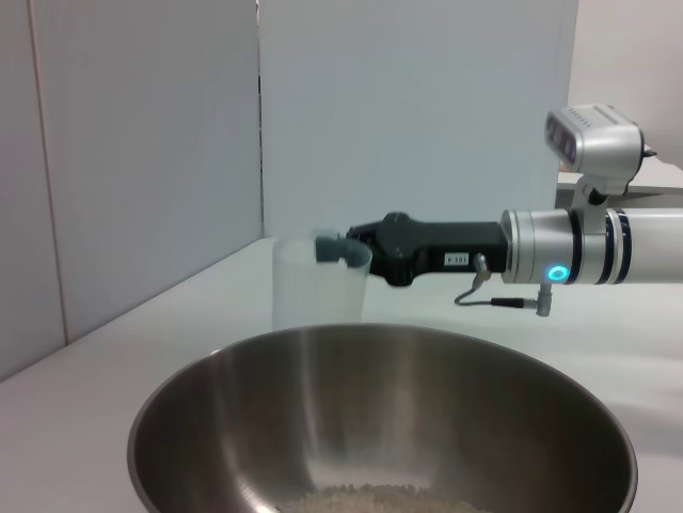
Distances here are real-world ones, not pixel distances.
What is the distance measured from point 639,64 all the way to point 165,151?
2.055m

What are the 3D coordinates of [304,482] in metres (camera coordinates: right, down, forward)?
(-0.017, 0.131, 0.383)

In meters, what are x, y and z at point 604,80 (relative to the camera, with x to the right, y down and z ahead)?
(0.942, -0.623, 2.291)

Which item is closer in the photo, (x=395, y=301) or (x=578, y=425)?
(x=578, y=425)

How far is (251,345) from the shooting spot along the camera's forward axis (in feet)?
1.258

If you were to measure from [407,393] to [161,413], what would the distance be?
15.8 centimetres

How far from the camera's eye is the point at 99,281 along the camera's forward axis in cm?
61.5

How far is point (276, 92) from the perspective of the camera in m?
0.861

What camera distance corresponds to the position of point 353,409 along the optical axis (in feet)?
1.330

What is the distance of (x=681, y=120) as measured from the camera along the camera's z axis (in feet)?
7.403

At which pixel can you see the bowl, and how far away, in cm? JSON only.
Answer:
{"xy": [384, 406], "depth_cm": 40.6}

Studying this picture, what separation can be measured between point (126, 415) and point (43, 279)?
15.4 centimetres

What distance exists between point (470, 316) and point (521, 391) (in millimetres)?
293

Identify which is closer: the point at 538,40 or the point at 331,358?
the point at 331,358

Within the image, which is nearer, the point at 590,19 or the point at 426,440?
the point at 426,440

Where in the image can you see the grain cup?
(317, 282)

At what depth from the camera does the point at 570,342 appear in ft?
1.957

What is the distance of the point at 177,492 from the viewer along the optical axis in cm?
30.7

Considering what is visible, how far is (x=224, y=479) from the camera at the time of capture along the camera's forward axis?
34.9cm
